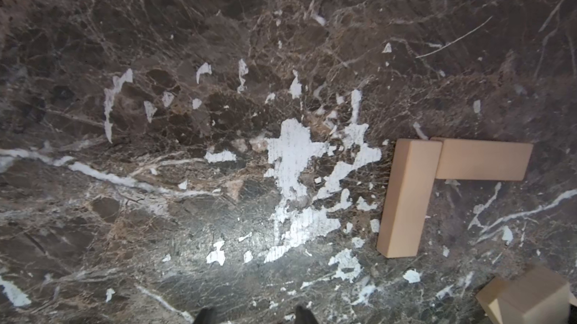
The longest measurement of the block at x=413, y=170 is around 89 millimetres.
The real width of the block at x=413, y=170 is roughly 33 millimetres.
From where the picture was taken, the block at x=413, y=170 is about 184 millimetres away.
